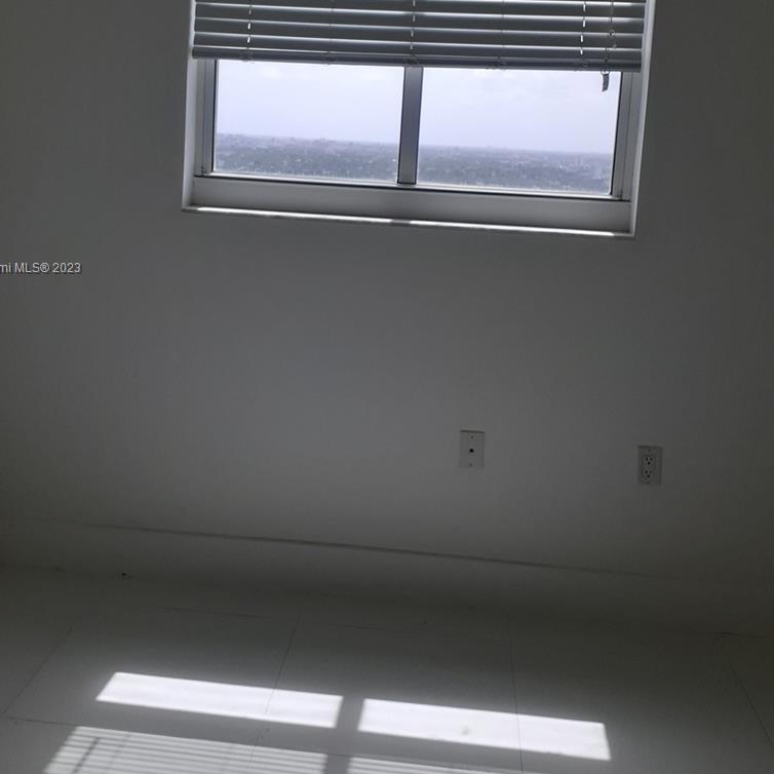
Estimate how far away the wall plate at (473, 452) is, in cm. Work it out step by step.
Opposite edges: (472, 430), (471, 469)
Real size ≈ 11.6 cm
Size in pixels = √((472 − 471)² + (469 − 430)²) = 39 px
Focal length ≈ 960 px
Distance = focal length × real size ÷ size in pixels = 960 × 11.6 ÷ 39 = 285.5 cm
